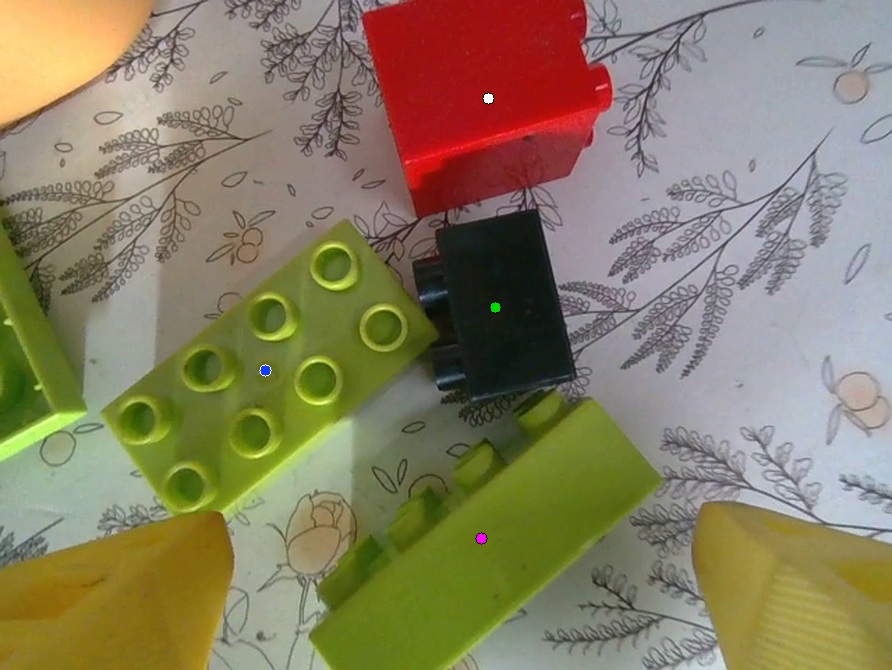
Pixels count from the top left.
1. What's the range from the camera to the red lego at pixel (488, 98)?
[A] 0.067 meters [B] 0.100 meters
B
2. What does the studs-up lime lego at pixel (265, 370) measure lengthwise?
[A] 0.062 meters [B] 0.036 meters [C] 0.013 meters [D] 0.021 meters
A
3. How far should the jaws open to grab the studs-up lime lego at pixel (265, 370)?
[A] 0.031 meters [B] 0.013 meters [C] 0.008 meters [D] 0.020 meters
A
